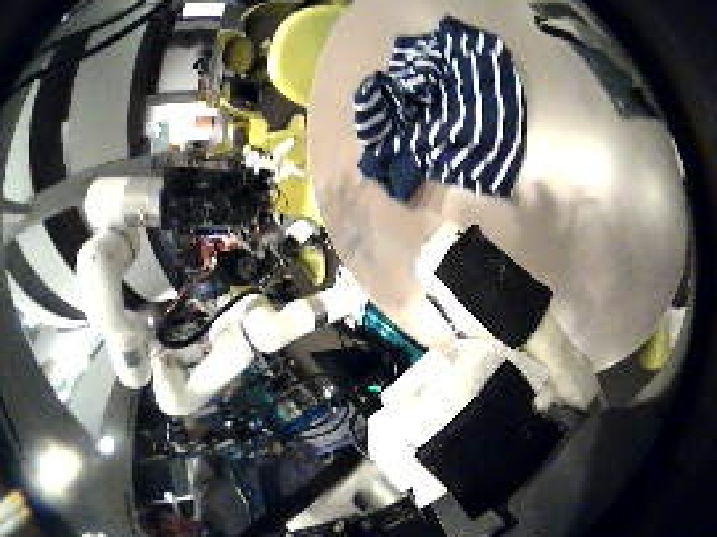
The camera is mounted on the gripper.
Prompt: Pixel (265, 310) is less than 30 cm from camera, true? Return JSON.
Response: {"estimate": false}

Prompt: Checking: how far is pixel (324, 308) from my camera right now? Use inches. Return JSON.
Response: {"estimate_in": 20.3}

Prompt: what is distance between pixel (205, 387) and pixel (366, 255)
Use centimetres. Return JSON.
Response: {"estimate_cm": 46.9}

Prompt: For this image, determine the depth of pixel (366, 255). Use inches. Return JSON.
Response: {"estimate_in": 18.0}

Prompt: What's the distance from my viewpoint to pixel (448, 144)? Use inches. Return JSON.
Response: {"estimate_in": 8.9}

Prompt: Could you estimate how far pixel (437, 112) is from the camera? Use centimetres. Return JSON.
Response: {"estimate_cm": 23.1}

